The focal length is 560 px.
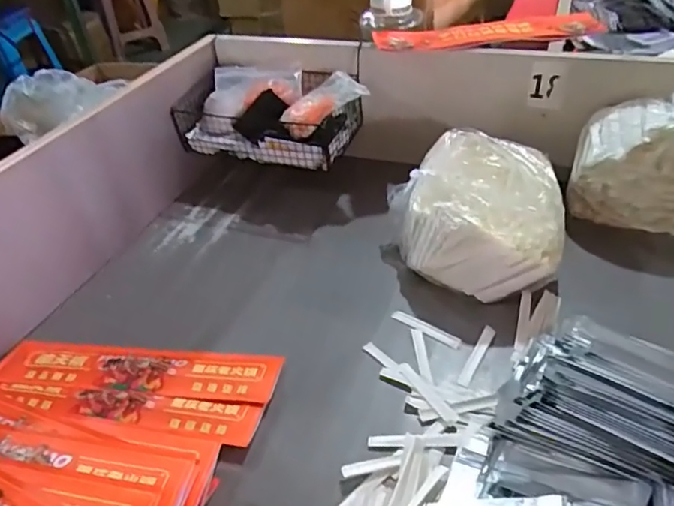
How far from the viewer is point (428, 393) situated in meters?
0.590

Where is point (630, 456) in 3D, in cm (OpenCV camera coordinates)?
(23.1, 16.0, 44.0)

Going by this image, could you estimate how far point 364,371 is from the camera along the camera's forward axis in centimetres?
61.9

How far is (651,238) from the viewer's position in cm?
76.8

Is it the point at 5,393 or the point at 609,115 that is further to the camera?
the point at 609,115

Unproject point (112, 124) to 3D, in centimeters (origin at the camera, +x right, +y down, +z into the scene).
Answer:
(-29.6, -16.9, 73.5)

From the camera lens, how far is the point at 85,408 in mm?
597

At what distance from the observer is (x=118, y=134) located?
29.57 inches

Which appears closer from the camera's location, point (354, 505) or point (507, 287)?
point (354, 505)

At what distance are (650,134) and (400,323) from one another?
0.398 m

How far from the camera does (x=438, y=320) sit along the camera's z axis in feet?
2.210

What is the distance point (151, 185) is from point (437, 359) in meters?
0.505

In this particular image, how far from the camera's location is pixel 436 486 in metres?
0.503

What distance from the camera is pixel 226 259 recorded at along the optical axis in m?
0.803

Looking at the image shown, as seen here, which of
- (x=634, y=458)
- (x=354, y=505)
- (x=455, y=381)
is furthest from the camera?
(x=455, y=381)

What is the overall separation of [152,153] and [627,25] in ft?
3.883

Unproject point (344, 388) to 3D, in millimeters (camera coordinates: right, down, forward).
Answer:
(8, 147, 605)

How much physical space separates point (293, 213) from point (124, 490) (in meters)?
0.498

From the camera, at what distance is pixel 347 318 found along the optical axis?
2.229 feet

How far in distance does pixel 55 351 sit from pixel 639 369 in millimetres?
651

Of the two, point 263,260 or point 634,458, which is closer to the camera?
point 634,458

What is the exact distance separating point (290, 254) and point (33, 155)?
13.35 inches

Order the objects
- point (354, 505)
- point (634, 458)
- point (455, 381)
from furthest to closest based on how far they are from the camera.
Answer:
1. point (455, 381)
2. point (354, 505)
3. point (634, 458)
